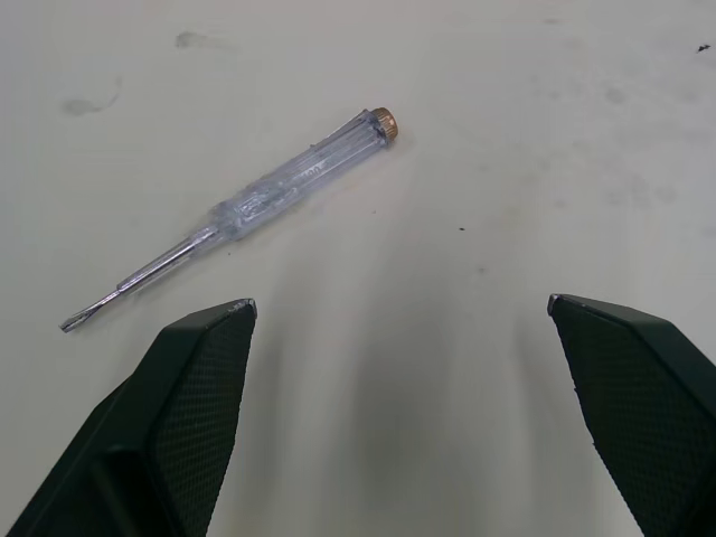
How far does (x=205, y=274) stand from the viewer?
0.467 feet

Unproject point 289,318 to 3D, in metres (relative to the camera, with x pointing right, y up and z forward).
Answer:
(-0.022, -0.015, 0.136)

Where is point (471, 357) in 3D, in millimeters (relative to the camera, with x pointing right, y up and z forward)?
(32, -25, 126)

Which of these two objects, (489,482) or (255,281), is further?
(255,281)

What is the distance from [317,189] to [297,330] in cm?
4.9

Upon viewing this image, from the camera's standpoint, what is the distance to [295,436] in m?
0.122

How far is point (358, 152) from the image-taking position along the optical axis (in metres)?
0.151

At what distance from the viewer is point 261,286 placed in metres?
0.141

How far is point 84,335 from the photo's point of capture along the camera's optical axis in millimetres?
135

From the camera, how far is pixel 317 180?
149mm

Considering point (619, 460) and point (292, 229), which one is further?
point (292, 229)

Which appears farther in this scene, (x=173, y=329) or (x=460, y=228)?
(x=460, y=228)

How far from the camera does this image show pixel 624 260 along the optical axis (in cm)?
13.7

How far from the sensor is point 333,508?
113mm

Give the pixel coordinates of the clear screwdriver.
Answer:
[246, 208]

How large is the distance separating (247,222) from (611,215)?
0.388 feet

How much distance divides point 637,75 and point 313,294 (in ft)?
0.476

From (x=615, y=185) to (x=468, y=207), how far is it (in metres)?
0.051
